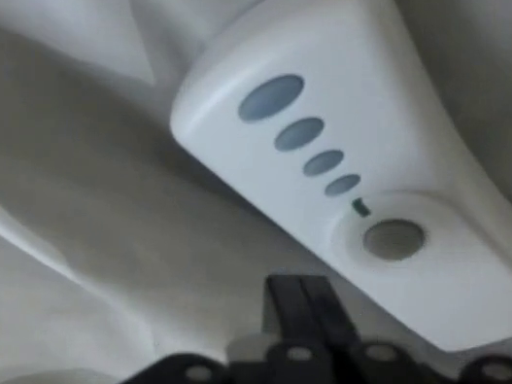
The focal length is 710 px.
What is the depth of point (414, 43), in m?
0.174
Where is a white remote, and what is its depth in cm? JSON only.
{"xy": [417, 151], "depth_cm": 17.1}
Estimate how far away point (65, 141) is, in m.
0.199
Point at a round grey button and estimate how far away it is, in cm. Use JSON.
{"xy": [395, 238], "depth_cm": 18.7}
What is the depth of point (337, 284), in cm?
21.9
